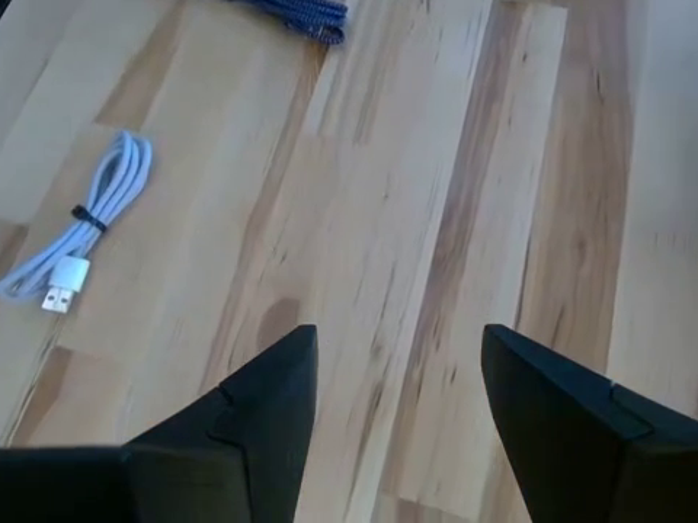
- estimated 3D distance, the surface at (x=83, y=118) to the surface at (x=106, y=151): 3 cm
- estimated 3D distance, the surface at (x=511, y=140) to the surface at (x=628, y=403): 21 cm
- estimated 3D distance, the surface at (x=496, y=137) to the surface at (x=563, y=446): 21 cm
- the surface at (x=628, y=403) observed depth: 7 cm
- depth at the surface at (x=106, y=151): 28 cm
